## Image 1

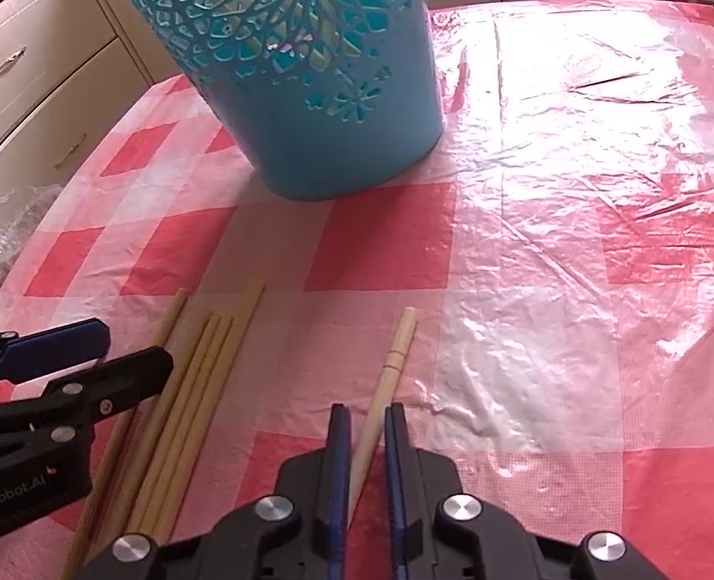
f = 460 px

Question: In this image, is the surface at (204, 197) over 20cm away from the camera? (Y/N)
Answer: Y

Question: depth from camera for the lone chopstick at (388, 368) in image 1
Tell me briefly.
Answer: Maybe 14.2cm.

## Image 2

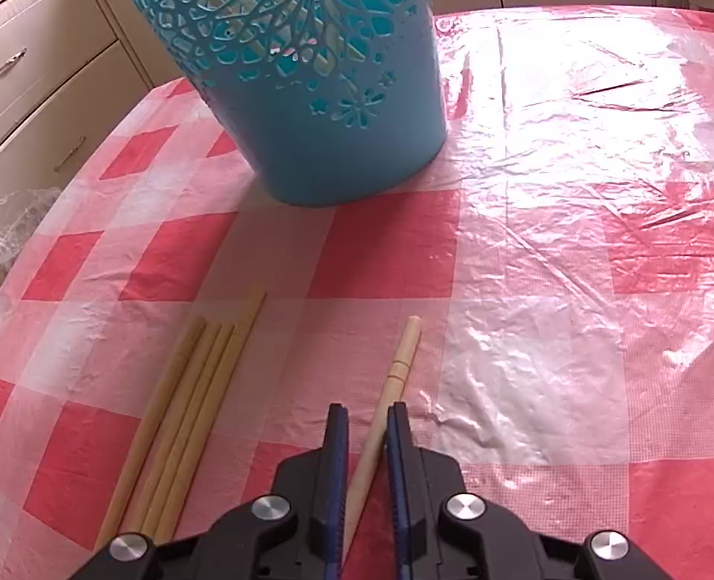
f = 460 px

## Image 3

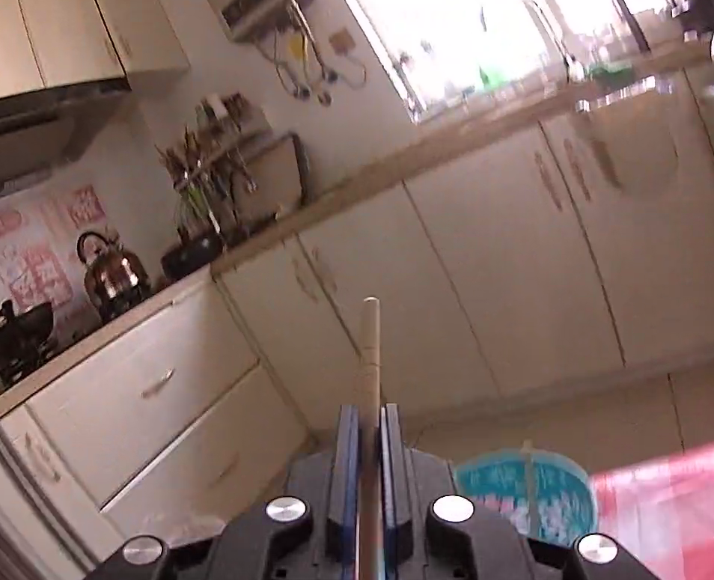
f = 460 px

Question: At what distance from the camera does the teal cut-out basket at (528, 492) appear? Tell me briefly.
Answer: Its depth is about 26.0cm.

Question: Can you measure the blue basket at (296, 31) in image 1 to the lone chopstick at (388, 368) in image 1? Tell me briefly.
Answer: Estimated: 11.7cm.

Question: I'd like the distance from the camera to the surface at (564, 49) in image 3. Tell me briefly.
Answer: Maybe 120.6cm.

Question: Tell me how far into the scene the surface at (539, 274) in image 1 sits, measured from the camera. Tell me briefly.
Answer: The surface at (539, 274) in image 1 sits about 14.6cm away.

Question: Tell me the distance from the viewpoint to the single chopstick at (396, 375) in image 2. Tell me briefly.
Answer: Depth: 14.0cm.

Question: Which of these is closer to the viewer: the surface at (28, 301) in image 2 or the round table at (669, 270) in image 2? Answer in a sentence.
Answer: The round table at (669, 270) in image 2 is nearer the lens.

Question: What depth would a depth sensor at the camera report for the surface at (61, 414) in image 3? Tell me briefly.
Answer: Depth: 95.1cm.

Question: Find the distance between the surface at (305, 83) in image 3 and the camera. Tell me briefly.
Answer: Depth: 166.4cm.

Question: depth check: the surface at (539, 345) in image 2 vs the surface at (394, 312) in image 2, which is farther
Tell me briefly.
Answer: The surface at (394, 312) in image 2 is farther.

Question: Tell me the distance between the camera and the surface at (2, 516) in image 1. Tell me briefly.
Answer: 7.4cm from the camera.

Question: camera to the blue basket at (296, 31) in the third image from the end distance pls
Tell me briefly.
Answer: Close to 14.0cm.

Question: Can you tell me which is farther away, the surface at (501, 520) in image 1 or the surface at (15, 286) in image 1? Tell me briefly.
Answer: Probably the surface at (15, 286) in image 1.

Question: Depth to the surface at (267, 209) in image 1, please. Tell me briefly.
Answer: Maybe 21.6cm.

